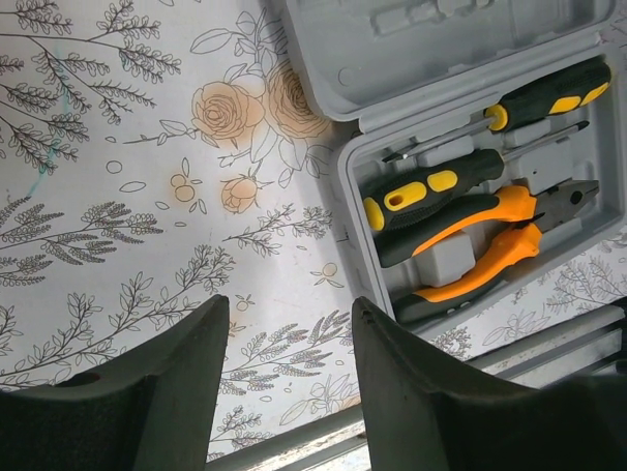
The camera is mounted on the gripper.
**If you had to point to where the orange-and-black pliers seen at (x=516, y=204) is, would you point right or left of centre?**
Right

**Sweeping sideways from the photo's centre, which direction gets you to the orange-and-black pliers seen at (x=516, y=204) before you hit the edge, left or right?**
Right

